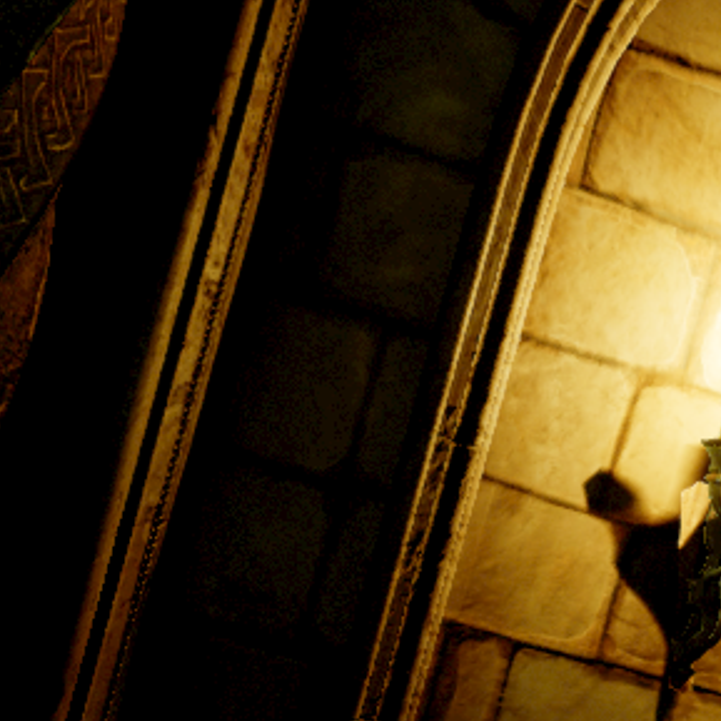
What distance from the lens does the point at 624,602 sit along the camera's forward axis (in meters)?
2.55

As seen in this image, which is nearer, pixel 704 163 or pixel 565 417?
pixel 565 417

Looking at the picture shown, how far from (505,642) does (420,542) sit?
54 centimetres

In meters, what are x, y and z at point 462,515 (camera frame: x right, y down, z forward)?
(0.27, 0.45, 2.33)

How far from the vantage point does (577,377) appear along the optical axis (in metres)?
2.58

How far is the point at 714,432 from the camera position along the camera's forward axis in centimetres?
269

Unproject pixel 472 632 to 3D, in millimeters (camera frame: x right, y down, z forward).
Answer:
(323, 812, 2380)

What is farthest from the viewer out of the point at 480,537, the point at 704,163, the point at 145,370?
the point at 704,163

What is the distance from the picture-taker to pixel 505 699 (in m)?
2.39

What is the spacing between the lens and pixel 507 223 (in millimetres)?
2301

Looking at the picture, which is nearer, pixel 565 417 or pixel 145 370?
pixel 145 370

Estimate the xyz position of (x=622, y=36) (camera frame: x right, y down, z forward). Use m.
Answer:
(0.69, -0.87, 2.64)

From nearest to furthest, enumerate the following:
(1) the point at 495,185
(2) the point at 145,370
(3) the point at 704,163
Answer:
(2) the point at 145,370, (1) the point at 495,185, (3) the point at 704,163

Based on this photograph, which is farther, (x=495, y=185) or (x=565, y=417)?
(x=565, y=417)

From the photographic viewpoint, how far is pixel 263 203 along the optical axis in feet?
7.02

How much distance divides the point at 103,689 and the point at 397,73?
1.75 meters

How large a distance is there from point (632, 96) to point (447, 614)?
162cm

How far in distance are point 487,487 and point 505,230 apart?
2.37 ft

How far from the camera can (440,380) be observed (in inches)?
84.3

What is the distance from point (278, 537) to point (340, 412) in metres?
0.36

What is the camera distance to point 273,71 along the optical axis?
214 cm

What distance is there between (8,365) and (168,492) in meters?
0.52

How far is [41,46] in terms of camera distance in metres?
1.59
